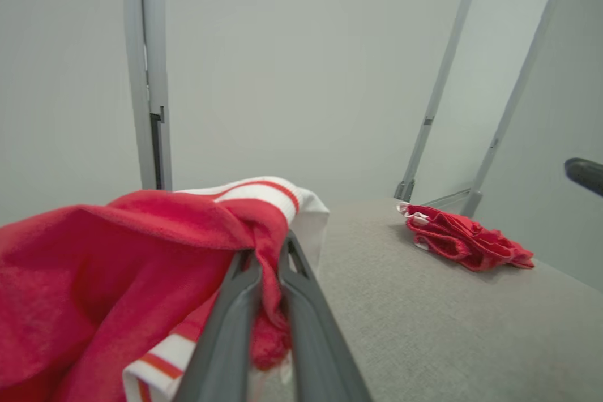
camera-to-red garment near (452, 234) distance (cm):
39.8
the red garment near (452, 234) longest visible dimension (cm):
20.4
